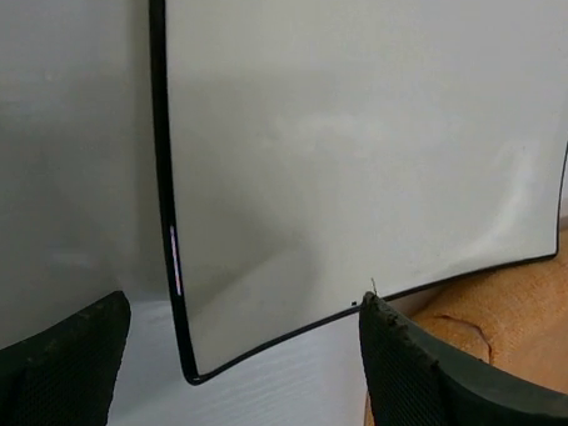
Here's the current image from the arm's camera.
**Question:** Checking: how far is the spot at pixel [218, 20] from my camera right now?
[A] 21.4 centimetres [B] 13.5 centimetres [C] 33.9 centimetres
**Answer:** B

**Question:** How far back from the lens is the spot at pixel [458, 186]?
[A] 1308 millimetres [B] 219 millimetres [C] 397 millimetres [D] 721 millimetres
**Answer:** B

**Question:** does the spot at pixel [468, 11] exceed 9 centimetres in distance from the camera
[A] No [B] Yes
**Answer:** B

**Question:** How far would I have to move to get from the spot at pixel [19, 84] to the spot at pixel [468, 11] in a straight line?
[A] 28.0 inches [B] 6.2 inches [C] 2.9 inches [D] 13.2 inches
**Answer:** B

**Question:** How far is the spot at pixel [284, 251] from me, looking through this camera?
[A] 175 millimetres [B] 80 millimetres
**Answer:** A

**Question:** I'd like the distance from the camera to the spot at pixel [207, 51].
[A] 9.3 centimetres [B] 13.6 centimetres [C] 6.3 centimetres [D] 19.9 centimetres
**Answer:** B

